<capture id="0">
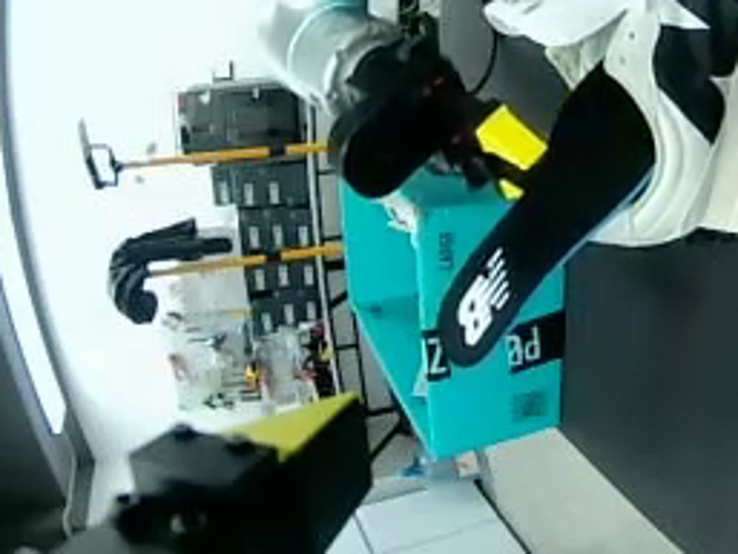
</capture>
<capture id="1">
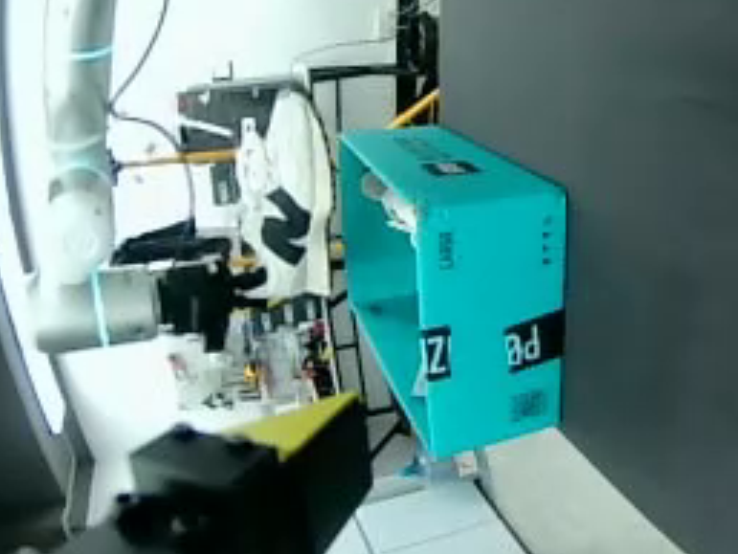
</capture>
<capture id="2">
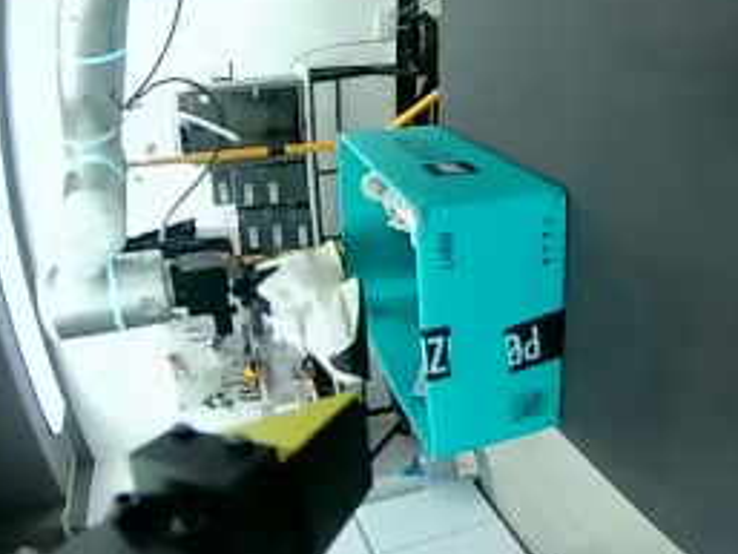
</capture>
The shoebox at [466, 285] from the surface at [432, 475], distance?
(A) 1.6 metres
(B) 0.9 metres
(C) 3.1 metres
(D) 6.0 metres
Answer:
(C)
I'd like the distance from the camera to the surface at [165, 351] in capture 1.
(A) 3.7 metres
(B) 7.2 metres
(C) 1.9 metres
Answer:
(A)
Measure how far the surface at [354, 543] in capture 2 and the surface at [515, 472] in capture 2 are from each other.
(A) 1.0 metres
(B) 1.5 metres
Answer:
(A)
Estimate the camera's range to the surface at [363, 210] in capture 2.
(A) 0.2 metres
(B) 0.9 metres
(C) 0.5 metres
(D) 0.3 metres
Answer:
(B)
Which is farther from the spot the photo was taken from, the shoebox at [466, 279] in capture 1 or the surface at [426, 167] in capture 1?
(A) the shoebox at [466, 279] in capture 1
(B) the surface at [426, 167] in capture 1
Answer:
(B)
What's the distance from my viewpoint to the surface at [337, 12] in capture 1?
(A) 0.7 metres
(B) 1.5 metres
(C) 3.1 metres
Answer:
(C)
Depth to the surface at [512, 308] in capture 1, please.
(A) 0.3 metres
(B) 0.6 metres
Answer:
(B)
